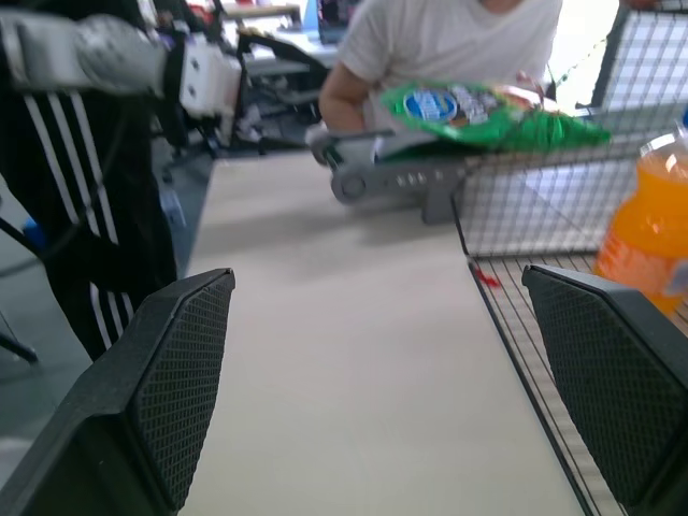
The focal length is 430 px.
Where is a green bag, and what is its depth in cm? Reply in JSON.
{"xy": [496, 117], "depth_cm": 41.8}
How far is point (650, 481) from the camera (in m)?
0.063
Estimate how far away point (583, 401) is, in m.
0.078
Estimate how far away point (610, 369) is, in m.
0.071
